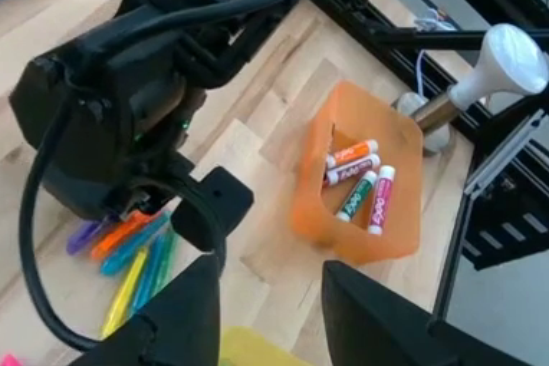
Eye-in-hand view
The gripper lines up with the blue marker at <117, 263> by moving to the left.
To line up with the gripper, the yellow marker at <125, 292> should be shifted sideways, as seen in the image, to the right.
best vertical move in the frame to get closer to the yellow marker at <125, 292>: down
